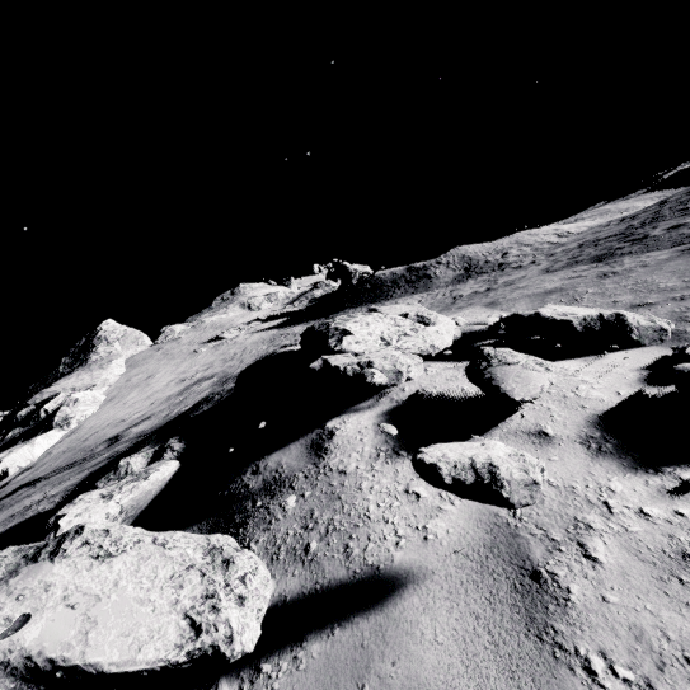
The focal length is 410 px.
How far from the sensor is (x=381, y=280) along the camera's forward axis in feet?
119

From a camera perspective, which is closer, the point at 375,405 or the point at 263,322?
the point at 375,405

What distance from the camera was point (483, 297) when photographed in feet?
43.4

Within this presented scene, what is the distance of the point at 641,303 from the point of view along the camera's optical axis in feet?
19.9

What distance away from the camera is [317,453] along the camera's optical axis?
13.3 feet

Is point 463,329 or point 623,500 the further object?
point 463,329

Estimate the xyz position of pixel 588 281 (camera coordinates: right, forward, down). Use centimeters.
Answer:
(510, 851, -133)

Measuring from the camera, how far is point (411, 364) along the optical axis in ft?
12.0

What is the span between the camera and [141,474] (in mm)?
3342

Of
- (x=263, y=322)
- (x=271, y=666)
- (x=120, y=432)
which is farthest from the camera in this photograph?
(x=263, y=322)

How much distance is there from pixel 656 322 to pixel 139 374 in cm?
3682

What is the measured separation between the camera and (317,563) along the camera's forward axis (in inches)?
106

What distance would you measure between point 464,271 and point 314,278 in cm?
5131

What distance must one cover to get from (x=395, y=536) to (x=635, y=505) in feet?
4.62

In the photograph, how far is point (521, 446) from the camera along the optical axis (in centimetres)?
317

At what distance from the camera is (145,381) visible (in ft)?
102

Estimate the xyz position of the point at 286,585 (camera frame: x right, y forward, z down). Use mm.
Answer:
(-378, 2636, 1550)

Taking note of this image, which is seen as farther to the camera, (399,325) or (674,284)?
(674,284)

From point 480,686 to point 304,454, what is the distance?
265 centimetres

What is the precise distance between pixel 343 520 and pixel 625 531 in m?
1.72

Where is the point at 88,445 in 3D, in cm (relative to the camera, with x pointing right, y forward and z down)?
(-1232, 1950, 482)

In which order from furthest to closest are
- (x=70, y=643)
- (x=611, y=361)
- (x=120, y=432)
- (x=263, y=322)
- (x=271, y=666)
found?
(x=263, y=322) > (x=120, y=432) > (x=611, y=361) > (x=271, y=666) > (x=70, y=643)

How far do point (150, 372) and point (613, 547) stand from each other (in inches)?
1430
